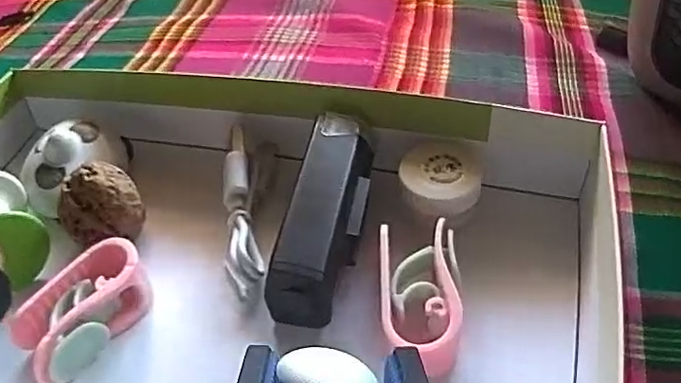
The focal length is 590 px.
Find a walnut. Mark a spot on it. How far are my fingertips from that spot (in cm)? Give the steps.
Where the fingertips would meet: at (328, 377), depth ≈ 12.9 cm
Walnut: at (100, 204), depth ≈ 17.8 cm
Forward = object depth - fingertip depth = 17.8 - 12.9 = 4.9 cm
Right of the fingertips ≈ -7.2 cm
Down from the fingertips ≈ -4.0 cm
Straight-line distance = √(forward² + right² + down²) = √(4.9² + (-7.2)² + (-4.0)²) = 9.6 cm
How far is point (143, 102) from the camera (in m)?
0.216
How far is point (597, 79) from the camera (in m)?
0.241
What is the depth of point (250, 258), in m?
0.172
